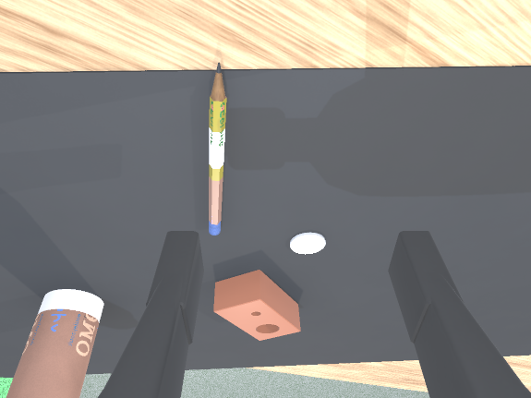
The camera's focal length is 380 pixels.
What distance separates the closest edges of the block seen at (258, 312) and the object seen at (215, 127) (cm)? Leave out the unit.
6

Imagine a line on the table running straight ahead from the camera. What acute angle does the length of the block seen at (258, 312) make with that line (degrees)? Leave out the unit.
26

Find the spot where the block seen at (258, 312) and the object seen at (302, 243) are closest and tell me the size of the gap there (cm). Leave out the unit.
3

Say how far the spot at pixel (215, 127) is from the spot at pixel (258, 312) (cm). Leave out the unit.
16

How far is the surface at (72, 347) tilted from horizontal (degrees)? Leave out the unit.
90

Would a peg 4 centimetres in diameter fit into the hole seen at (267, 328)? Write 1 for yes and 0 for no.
0

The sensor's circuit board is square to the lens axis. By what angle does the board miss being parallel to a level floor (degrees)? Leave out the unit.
51

